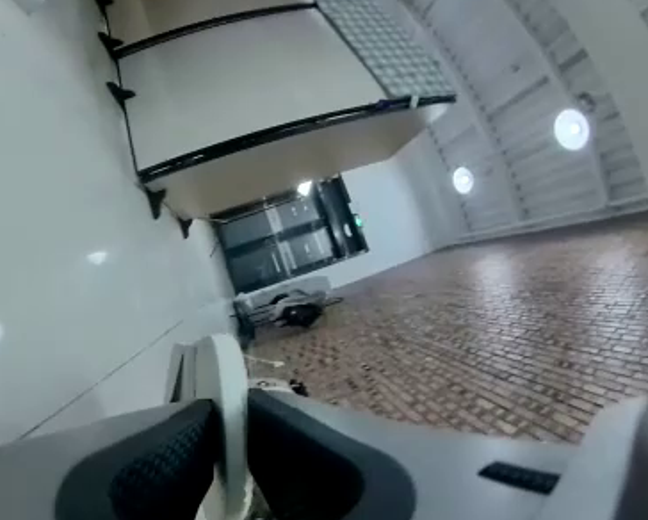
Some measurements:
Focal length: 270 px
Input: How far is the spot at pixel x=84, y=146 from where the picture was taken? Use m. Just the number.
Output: 0.548
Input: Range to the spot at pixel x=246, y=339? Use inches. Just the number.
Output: 138.9
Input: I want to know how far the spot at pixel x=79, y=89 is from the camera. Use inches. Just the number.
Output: 22.2
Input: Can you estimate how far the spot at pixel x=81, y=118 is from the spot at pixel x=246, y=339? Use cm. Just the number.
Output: 339.0
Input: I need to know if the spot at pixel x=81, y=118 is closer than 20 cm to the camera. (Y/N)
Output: N
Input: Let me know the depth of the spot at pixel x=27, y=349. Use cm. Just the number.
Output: 21.3
